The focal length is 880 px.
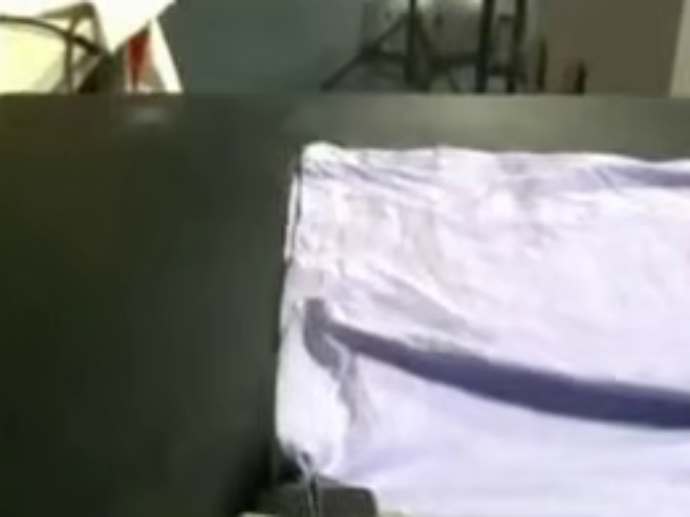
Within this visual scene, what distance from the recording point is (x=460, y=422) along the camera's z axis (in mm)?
288

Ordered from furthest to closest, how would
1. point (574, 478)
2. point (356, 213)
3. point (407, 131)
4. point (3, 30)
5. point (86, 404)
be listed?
point (3, 30), point (407, 131), point (356, 213), point (86, 404), point (574, 478)

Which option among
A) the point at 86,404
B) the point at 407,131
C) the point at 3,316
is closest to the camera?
the point at 86,404

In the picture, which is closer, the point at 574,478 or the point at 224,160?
the point at 574,478

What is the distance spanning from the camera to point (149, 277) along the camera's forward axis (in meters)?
0.37

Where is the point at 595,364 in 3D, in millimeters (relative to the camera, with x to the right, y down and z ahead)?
(89, 38, 317)

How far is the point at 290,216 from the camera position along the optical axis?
1.390 ft

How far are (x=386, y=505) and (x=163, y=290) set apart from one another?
154mm

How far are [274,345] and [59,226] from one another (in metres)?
0.15

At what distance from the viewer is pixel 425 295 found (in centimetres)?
35.7

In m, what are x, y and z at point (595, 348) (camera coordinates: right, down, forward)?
(0.092, 0.033, 0.328)

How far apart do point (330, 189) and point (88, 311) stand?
15.2cm

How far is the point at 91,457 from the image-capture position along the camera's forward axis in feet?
0.88

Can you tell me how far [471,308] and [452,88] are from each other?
314.2 centimetres

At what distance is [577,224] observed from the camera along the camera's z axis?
430mm

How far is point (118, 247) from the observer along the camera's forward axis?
0.40 metres

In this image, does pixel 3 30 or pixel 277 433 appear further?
pixel 3 30

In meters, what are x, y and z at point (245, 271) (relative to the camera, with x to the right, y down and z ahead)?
(-0.044, 0.006, 0.381)

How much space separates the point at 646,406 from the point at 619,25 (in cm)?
132.4

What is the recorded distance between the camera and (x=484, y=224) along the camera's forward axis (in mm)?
425

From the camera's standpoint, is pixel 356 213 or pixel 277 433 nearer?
pixel 277 433

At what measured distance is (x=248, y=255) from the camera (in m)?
0.39
